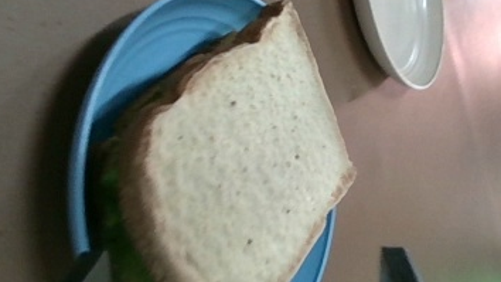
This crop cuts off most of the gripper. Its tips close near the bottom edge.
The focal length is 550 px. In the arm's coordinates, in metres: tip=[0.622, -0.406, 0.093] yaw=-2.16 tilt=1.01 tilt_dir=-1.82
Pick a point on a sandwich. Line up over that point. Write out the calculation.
Sandwich: at (237, 169)
Where the gripper would land: (39, 246)
Offset right in the picture ≈ 0.062 m
Offset up in the picture ≈ 0.029 m
Picture right, in the arm's axes = (cos(yaw), sin(yaw)) = (cos(-2.16), sin(-2.16)) = (-0.556, -0.831)
Picture up, in the arm's axes = (-sin(yaw), cos(yaw)) = (0.831, -0.556)
Move = offset right × picture right + offset up × picture up = 0.062 × (-0.556, -0.831) + 0.029 × (0.831, -0.556) = (-0.010, -0.068) m
Goal = tip + move = (0.622, -0.406) + (-0.010, -0.068) = (0.612, -0.474) m
Length of the move = √((-0.010)² + (-0.068)²) = 0.069 m
Already lined up (within 0.02 m)? 0.069 ≥ 0.02, so no
